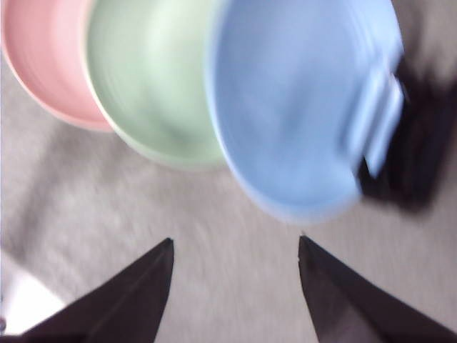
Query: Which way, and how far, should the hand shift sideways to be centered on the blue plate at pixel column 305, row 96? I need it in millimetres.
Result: right by 57 mm
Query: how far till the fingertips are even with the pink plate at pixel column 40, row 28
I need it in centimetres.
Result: 29.9 cm
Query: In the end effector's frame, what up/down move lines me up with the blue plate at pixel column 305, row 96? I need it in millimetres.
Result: up by 34 mm
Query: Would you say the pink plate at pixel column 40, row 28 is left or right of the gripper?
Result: left
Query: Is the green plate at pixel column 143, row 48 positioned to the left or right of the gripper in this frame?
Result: left
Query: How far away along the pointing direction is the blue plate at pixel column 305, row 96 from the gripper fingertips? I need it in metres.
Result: 0.163 m
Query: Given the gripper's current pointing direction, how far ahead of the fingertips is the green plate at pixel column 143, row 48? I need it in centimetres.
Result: 23.5 cm
